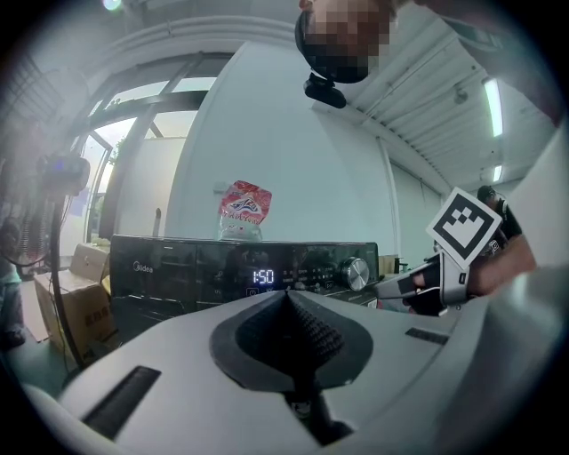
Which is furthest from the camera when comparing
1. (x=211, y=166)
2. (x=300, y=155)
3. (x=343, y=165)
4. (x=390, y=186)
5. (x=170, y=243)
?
(x=390, y=186)

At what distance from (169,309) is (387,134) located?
9.020 ft

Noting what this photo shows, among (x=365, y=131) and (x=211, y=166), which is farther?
(x=365, y=131)

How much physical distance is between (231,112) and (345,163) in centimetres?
127.5

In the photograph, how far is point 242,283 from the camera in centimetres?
18.9

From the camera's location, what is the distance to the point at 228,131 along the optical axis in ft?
3.247

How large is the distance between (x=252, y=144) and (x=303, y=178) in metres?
0.535

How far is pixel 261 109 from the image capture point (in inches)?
43.03

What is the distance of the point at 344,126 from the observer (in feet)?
4.556

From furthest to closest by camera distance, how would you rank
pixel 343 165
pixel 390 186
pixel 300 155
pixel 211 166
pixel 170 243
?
pixel 390 186
pixel 343 165
pixel 300 155
pixel 211 166
pixel 170 243

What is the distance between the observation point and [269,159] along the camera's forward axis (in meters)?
1.068

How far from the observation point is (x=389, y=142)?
1609 mm

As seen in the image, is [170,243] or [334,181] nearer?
[170,243]

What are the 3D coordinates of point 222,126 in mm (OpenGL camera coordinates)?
(-542, 897, -976)

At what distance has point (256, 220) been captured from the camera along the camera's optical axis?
0.492 meters

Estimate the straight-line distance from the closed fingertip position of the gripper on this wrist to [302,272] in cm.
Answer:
11.3

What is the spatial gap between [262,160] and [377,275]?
110.3 centimetres

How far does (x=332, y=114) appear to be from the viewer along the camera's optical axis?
1359mm

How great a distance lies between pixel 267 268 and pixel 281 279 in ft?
0.096

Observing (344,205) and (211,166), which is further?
(344,205)

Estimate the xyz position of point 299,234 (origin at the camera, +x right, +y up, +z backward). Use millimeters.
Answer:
(130, -63, -1081)

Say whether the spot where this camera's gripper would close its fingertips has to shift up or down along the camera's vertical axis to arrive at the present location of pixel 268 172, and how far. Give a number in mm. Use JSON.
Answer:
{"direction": "up", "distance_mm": 497}

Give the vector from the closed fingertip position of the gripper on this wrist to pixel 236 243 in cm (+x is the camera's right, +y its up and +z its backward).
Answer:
(-8.0, 2.8, -8.7)

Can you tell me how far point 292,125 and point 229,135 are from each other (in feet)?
2.077

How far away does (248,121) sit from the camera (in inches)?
41.14

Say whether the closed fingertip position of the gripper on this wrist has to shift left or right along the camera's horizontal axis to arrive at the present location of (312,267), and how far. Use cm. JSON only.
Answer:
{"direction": "right", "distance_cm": 4.3}

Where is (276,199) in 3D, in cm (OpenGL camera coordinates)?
(-5.7, 21.6, -105.4)
